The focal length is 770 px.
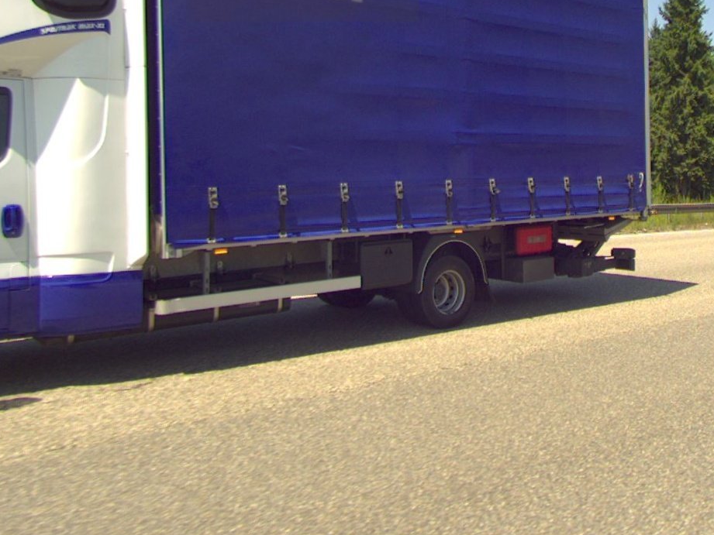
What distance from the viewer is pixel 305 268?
754 centimetres

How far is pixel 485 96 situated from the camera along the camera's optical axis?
7.62 meters

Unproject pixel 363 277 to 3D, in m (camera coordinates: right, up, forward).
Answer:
(0.07, -0.08, 7.03)

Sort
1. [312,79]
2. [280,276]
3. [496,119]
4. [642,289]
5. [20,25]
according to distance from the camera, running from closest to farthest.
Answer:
[20,25] < [312,79] < [280,276] < [496,119] < [642,289]

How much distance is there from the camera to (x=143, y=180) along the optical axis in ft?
19.7

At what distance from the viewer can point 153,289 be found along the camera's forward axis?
6.07 metres

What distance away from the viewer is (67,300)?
19.1 feet

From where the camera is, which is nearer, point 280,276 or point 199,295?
point 199,295

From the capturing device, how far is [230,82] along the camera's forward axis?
6.04 m

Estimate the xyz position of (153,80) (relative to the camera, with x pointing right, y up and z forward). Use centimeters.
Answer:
(-154, 138, 595)

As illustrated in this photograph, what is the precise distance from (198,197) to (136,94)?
2.93 ft

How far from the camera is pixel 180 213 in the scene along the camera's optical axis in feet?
20.1

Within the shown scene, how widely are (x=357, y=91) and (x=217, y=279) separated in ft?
6.63

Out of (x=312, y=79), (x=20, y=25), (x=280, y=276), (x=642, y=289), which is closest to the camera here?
(x=20, y=25)

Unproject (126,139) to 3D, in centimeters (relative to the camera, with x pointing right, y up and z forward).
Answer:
(-174, 94, 599)

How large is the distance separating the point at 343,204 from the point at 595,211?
3479 millimetres

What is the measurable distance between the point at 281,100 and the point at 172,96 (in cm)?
85

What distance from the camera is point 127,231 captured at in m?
6.04

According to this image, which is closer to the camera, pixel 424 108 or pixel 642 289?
pixel 424 108

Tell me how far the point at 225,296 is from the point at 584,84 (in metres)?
4.80

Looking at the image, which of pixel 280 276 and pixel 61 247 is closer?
pixel 61 247

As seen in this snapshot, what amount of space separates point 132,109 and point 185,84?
0.43m

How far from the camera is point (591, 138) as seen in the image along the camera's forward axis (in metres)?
8.64
